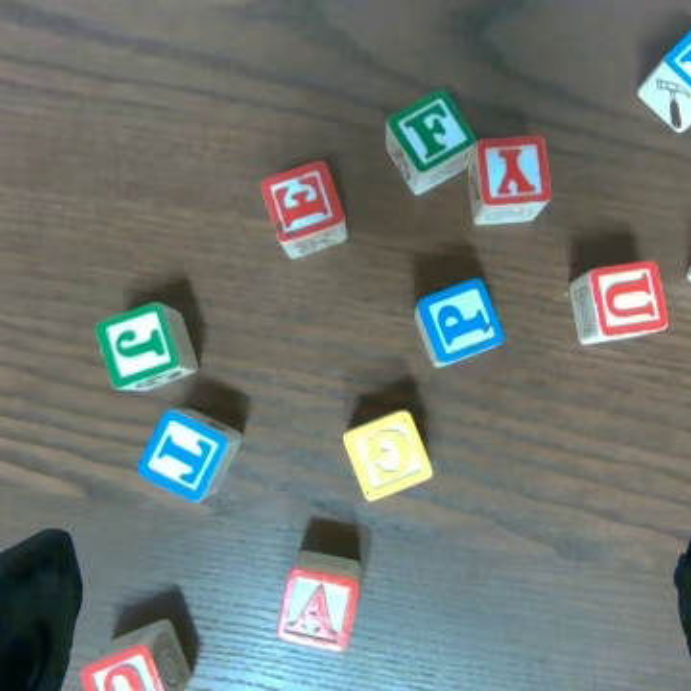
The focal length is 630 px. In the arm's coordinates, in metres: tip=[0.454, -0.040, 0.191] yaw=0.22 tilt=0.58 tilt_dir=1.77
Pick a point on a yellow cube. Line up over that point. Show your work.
Yellow cube: at (392, 467)
Where the gripper would land: (364, 475)
Error right in the image: about 0.012 m
Error up in the image: about 0.003 m
Image right, in the arm's axes = (cos(yaw), sin(yaw)) = (cos(0.22), sin(0.22)) = (0.976, 0.218)
Image up, in the arm's axes = (-sin(yaw), cos(yaw)) = (-0.218, 0.976)
Move = error right * image right + error up * image up = 0.012 * (0.976, 0.218) + 0.003 * (-0.218, 0.976) = (0.011, 0.006) m
Goal = tip + move = (0.454, -0.040) + (0.011, 0.006) = (0.465, -0.034) m
Length of the move = sqrt(0.011^2 + 0.006^2) = 0.013 m
Lined up already (within 0.02 m)? 0.013 < 0.02, so yes
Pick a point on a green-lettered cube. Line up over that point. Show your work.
Green-lettered cube: at (144, 334)
Where the gripper would land: (364, 475)
Error right in the image: about -0.095 m
Error up in the image: about 0.058 m
Image right, in the arm's axes = (cos(yaw), sin(yaw)) = (cos(0.22), sin(0.22)) = (0.976, 0.218)
Image up, in the arm's axes = (-sin(yaw), cos(yaw)) = (-0.218, 0.976)
Move = error right * image right + error up * image up = -0.095 * (0.976, 0.218) + 0.058 * (-0.218, 0.976) = (-0.105, 0.036) m
Goal = tip + move = (0.454, -0.040) + (-0.105, 0.036) = (0.349, -0.004) m
Length of the move = sqrt((-0.105)^2 + 0.036^2) = 0.111 m
Lined up already (within 0.02 m)? 0.111 >= 0.02, so no
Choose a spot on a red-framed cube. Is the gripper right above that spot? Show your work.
Red-framed cube: at (298, 190)
Where the gripper would land: (364, 475)
Error right in the image: about -0.030 m
Error up in the image: about 0.122 m
Image right, in the arm's axes = (cos(yaw), sin(yaw)) = (cos(0.22), sin(0.22)) = (0.976, 0.218)
Image up, in the arm's axes = (-sin(yaw), cos(yaw)) = (-0.218, 0.976)
Move = error right * image right + error up * image up = -0.030 * (0.976, 0.218) + 0.122 * (-0.218, 0.976) = (-0.056, 0.113) m
Goal = tip + move = (0.454, -0.040) + (-0.056, 0.113) = (0.398, 0.073) m
Length of the move = sqrt((-0.056)^2 + 0.113^2) = 0.126 m
Lined up (within 0.02 m)? 0.126 >= 0.02, so no
